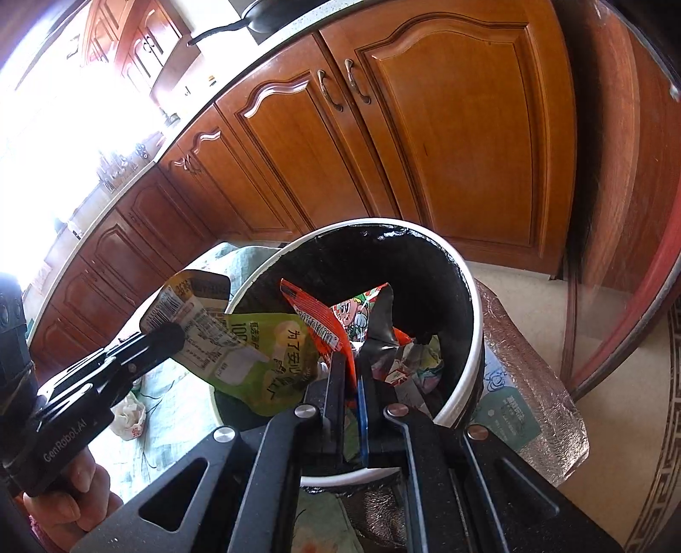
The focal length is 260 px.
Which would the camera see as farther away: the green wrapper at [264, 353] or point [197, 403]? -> Point [197, 403] is farther.
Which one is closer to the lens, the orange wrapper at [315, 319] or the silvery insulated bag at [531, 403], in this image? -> Closer: the orange wrapper
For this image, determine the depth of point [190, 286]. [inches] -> Maybe 4.9 in.
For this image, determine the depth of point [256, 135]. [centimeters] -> Roughly 67.8 cm from the viewpoint.
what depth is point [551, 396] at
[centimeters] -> It's about 29.4 cm away.
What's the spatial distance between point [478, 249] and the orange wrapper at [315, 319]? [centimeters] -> approx 66.2 cm
